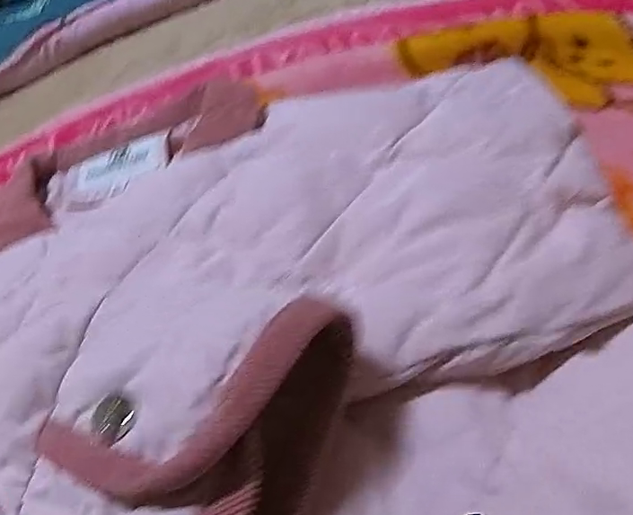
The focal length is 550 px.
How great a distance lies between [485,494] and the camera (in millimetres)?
143

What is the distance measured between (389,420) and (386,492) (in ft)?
0.081

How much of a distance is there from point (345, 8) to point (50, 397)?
67.2 centimetres

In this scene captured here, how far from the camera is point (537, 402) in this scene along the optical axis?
16.1 centimetres

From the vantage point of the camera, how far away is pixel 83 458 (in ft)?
0.482

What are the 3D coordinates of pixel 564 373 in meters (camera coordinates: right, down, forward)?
(0.082, 0.034, 0.165)

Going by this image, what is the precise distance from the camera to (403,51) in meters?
0.441

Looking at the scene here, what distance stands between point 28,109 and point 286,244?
0.860 meters

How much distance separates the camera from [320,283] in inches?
7.92

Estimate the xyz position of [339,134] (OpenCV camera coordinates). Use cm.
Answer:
(1.3, -6.2, 27.2)

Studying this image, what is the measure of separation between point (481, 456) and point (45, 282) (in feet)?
0.592

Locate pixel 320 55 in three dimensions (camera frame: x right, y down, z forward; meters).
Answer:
(0.010, -0.195, 0.508)

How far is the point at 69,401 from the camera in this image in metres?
0.166

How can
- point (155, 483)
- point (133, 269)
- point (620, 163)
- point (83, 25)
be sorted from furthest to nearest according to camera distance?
point (83, 25), point (620, 163), point (133, 269), point (155, 483)

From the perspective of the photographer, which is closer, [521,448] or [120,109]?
[521,448]

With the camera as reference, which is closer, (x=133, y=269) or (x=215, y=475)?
(x=215, y=475)

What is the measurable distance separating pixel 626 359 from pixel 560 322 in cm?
2.7

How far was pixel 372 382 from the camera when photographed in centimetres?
17.1

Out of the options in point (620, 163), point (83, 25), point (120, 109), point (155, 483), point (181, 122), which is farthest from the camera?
point (83, 25)

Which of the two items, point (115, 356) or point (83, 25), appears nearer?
point (115, 356)

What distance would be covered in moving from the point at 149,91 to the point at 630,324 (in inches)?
21.88

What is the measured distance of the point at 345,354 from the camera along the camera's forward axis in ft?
0.505

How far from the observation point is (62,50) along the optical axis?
1021mm
